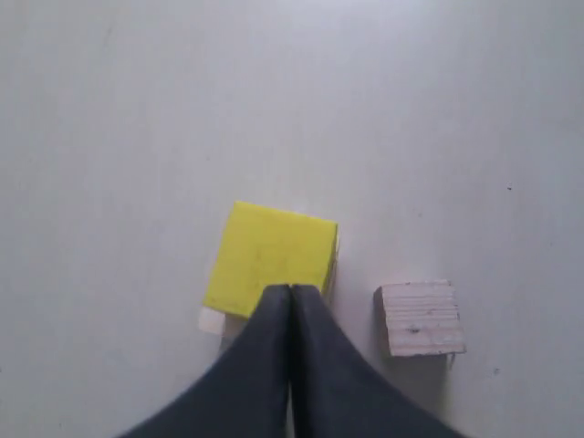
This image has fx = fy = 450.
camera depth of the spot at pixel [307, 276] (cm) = 23.3
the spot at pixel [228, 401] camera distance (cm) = 6.7
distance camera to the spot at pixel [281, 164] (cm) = 40.8
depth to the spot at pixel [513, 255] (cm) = 37.0
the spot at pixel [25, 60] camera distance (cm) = 46.4
